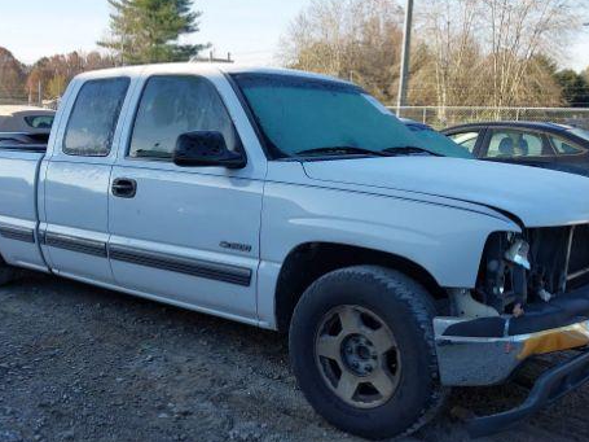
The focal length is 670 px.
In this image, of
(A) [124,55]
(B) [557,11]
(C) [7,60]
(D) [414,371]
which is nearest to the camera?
(D) [414,371]

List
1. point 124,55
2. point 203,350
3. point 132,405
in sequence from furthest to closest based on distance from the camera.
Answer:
point 124,55, point 203,350, point 132,405

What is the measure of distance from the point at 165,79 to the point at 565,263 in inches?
106

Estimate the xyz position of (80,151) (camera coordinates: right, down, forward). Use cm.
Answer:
(-152, -50, 479)

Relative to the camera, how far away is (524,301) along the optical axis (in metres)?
3.07

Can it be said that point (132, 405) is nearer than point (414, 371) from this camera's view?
No

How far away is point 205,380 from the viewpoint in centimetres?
407

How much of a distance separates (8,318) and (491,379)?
3797mm

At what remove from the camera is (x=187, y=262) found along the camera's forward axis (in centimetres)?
408

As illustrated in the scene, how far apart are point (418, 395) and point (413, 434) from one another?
465 mm

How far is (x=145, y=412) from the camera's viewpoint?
11.9ft

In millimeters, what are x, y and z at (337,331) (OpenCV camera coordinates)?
(220, 568, 3463)

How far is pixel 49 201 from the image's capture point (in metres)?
4.94

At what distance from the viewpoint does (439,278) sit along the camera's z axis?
9.92 ft

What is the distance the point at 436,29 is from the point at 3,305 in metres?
35.0

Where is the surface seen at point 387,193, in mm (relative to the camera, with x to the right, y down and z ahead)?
(449, -130, 3273)

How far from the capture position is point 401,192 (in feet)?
10.6

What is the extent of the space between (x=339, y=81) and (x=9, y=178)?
268 centimetres

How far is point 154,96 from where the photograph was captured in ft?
14.6

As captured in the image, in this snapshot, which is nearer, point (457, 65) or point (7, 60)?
point (457, 65)

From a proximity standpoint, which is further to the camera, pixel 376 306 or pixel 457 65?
pixel 457 65

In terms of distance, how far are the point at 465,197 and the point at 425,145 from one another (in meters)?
1.65

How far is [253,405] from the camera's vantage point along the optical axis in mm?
3752
